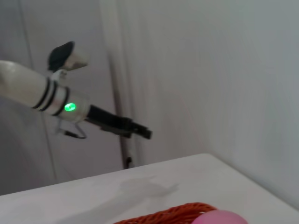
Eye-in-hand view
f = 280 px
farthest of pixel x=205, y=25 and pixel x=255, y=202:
Pixel x=205, y=25.
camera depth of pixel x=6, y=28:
52.3 in.
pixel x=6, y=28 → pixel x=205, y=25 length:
41.1 in.
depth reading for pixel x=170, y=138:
39.4 in.
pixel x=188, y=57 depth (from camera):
31.3 in.
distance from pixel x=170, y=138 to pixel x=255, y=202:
18.9 in.
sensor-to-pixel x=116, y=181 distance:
26.2 in.
